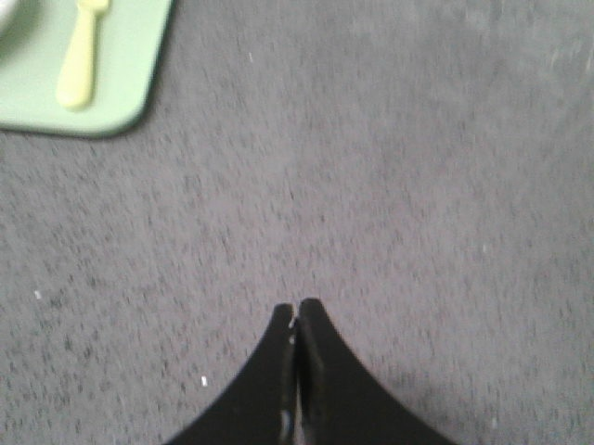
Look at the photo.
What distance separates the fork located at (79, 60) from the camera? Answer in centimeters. 35.7 cm
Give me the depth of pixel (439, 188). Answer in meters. 0.337 m
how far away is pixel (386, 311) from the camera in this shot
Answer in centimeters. 27.7 cm
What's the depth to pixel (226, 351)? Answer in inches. 9.9 in
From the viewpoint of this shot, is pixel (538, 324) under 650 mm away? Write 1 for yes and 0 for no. 1
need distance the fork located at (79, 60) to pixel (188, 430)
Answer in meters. 0.361 m
